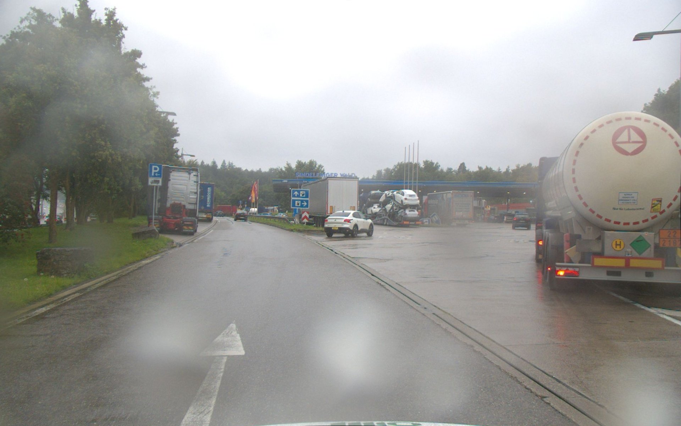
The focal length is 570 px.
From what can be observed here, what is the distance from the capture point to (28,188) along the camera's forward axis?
15.9m

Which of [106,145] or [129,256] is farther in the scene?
[106,145]

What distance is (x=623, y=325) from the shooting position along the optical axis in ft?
26.2

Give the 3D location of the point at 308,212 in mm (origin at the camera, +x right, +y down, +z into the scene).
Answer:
(-2899, 235, 44056)

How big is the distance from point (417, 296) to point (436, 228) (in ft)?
176

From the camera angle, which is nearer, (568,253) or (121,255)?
(568,253)

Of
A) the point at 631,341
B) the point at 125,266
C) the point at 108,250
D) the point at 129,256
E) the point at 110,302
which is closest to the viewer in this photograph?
the point at 631,341

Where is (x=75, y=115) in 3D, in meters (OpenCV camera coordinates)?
(-8.65, -2.84, 18.30)

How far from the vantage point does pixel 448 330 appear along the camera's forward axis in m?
7.67

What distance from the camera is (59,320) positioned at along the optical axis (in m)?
7.94

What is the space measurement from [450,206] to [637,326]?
196 ft

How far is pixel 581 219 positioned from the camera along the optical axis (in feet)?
35.1

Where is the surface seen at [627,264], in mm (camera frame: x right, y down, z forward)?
(4763, 881, 9705)

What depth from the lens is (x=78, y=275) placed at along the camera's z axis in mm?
12173

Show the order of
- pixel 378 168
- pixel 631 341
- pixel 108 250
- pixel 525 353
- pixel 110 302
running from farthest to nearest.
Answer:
1. pixel 378 168
2. pixel 108 250
3. pixel 110 302
4. pixel 631 341
5. pixel 525 353

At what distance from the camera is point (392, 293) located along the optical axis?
11.0m

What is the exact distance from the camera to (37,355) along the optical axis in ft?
19.8

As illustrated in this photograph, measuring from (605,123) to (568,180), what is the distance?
1280mm

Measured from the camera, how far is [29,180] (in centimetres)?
1665

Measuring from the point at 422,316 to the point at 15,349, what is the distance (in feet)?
17.4

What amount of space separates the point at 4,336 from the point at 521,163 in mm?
8451

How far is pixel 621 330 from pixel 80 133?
17076 mm

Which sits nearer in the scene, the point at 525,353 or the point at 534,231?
the point at 525,353
